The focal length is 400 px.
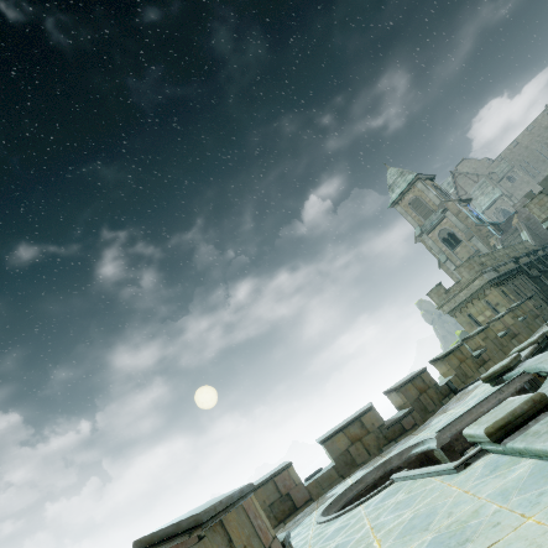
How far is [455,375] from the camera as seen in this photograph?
16.6 m

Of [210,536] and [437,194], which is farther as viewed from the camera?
[437,194]

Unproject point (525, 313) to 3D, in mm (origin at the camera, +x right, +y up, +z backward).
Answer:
(15056, -2517, -24888)

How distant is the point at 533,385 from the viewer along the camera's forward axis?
9.55 meters

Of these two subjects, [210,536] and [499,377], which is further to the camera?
[499,377]

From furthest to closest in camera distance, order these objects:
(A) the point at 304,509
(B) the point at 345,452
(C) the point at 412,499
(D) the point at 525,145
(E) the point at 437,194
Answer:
(D) the point at 525,145
(E) the point at 437,194
(B) the point at 345,452
(A) the point at 304,509
(C) the point at 412,499

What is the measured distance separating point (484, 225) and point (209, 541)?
178ft

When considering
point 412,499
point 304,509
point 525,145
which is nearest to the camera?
point 412,499

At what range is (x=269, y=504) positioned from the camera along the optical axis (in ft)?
39.6

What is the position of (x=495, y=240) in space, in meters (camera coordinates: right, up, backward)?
(25.68, 3.66, -48.51)

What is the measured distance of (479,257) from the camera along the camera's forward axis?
101 ft

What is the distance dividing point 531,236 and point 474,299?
22436 mm

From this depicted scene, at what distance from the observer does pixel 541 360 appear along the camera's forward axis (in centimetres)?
934

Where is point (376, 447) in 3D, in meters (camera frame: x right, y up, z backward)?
(3.46, -5.96, -13.42)

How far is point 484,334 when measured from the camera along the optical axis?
800 inches

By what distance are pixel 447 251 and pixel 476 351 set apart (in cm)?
3641

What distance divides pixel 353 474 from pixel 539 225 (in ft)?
142

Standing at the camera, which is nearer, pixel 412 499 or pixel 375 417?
pixel 412 499

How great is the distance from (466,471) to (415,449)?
537cm

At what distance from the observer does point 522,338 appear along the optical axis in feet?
73.0

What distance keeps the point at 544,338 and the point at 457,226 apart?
41.5 metres

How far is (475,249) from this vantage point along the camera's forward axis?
50633 mm

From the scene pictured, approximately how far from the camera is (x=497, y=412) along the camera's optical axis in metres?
5.55
